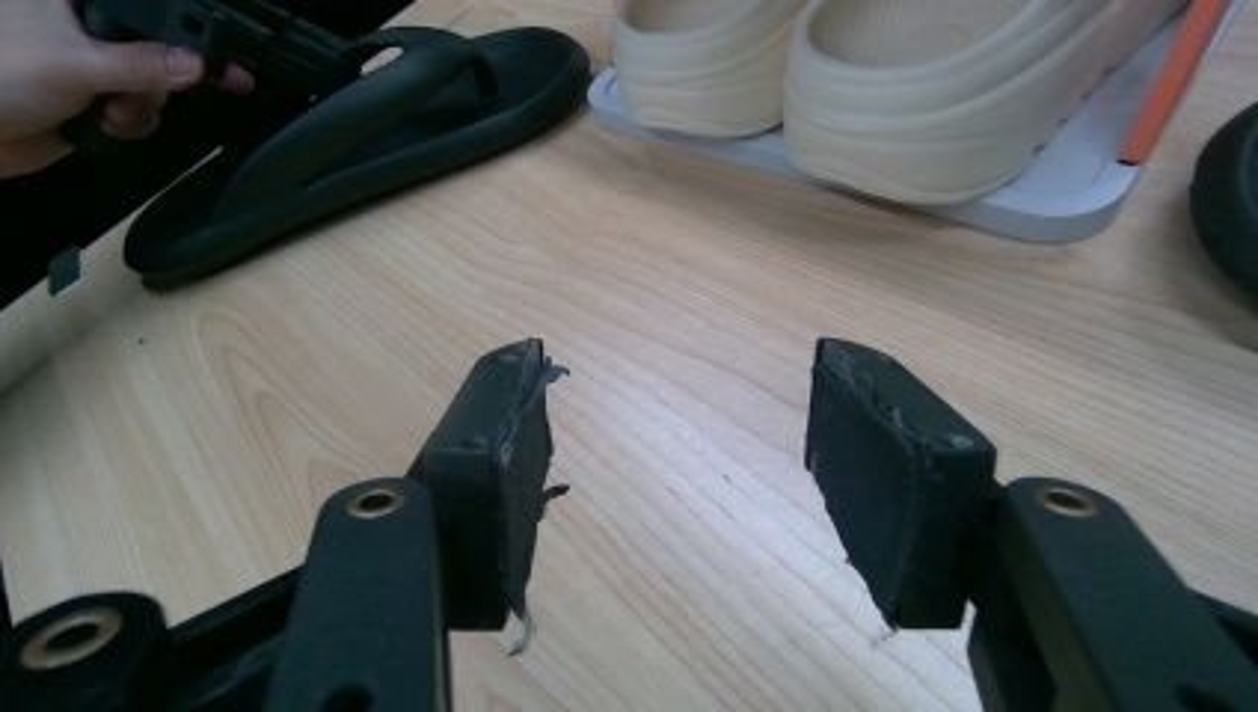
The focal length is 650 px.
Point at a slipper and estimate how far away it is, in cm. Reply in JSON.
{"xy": [464, 96], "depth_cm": 35.5}
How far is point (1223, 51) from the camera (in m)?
0.241
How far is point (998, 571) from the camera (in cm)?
6.9
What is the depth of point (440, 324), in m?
0.284
